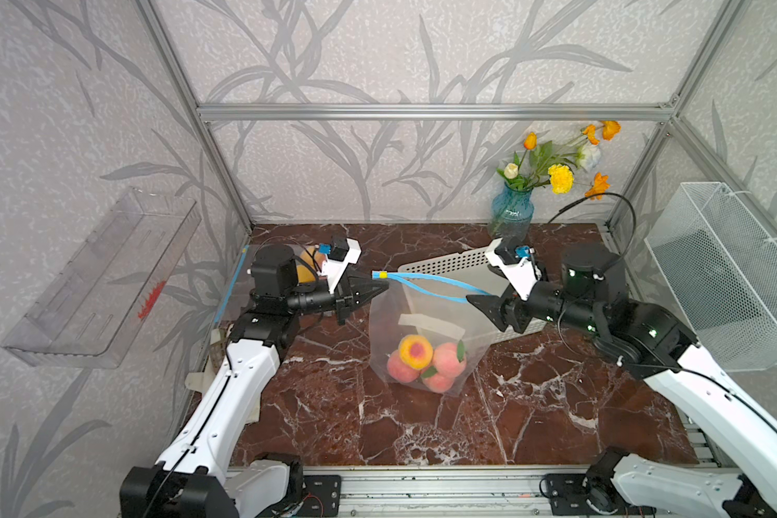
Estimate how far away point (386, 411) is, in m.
0.862
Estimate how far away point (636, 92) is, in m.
0.952
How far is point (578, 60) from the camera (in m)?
0.892
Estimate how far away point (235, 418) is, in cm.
46.5
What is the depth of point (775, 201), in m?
0.726
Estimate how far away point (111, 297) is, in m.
0.726
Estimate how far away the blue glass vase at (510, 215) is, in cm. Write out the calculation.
Edge pixels: (490, 210), (530, 220)
Real size ≈ 12.0 cm
Apparent size = sqrt((530 - 490)^2 + (220 - 210)^2) = 41 px
Focal length ≈ 380 px
Depth = focal length * real size / apparent size = 380 * 12.0 / 41 = 111.2 cm
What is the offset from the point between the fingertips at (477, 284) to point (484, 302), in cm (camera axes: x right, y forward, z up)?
-0.1, -7.0, -2.1
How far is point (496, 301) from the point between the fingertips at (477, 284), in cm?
9.0
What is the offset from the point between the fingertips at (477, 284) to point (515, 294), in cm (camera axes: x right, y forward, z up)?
3.9, -9.3, -0.7
